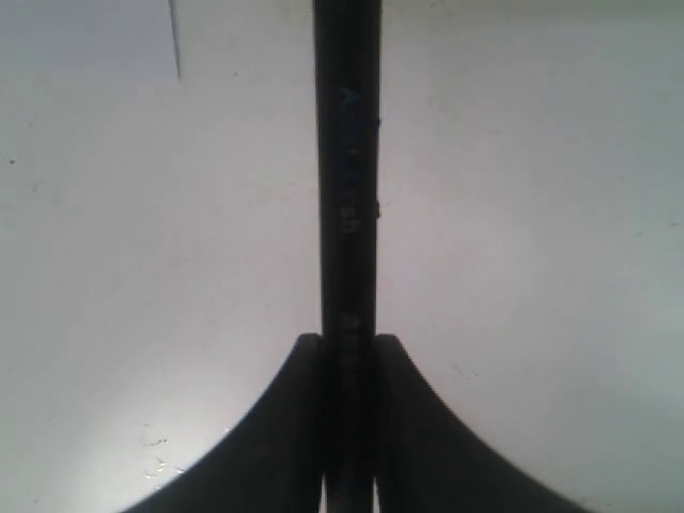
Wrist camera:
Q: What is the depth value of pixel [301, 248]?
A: 0.240 metres
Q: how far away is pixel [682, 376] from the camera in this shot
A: 0.241 metres
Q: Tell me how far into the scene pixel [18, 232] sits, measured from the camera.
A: 0.259 metres
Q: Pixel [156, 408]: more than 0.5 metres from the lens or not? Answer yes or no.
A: No
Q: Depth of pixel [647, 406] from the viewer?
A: 0.253 metres
